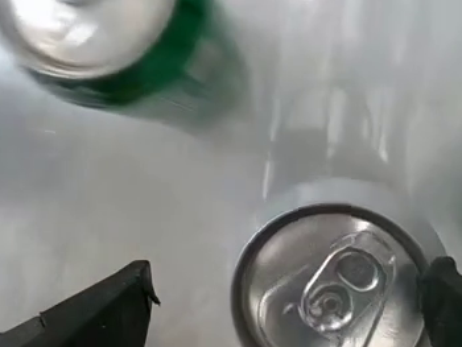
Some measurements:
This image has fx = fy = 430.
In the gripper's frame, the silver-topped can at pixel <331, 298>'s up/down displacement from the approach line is 0.2 inches down.
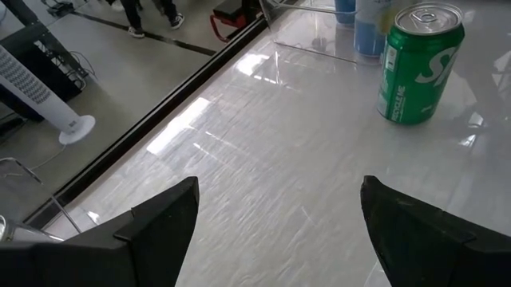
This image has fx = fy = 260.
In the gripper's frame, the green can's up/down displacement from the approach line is 1.8 inches up.
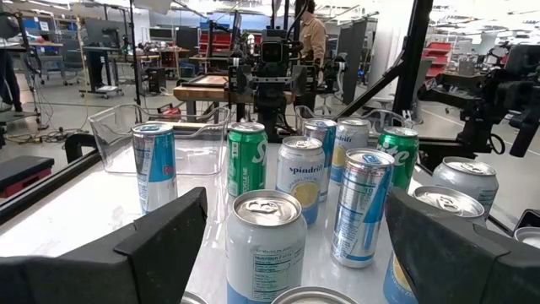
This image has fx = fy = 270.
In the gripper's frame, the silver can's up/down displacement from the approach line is 3.0 inches down.
